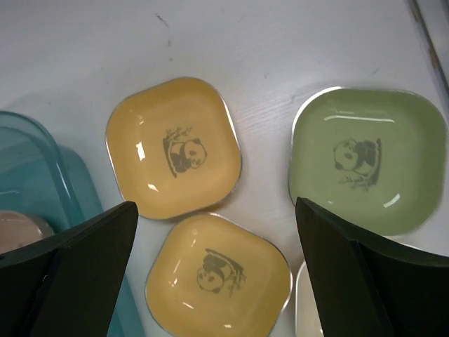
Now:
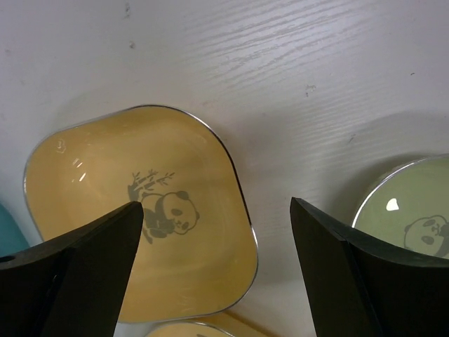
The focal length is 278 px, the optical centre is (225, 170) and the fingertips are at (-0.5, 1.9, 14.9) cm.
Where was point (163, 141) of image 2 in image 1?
[186, 107]
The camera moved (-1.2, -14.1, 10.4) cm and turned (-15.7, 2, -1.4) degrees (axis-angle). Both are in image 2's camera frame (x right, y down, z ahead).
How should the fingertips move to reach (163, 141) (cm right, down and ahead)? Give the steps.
Same point in image 1: (186, 107)
Lens distortion: small
With the camera's turn undone = (186, 107) rotated by (15.7, -2, 1.4) degrees = (174, 17)
Parallax in y = 17 - 141 = -124 px
Pixels from centre = 17 - 170 = -153 px
Depth = (focal length * move down - pixels from centre * move ahead) / parallax = (278 * (-14.1) - (-153) * 10.4) / (-124) = (-3919.8 - (-1591.2)) / (-124) = -2328.6 / (-124) = 18.8 cm
Right of the camera = (x - centre x) * depth / focal length = (163 - 225) * 18.8 / 278 = -4.2 cm
Down from the camera = (y - centre y) * depth / focal length = (141 - 170) * 18.8 / 278 = -2.0 cm
From the fingertips = (right, down, depth) - fingertips = (-4.2, -2.0, 18.8) - (-0.5, 1.9, 14.9) = (-3.7, -3.9, 3.9) cm
Would closing now pinch that exact spot? no
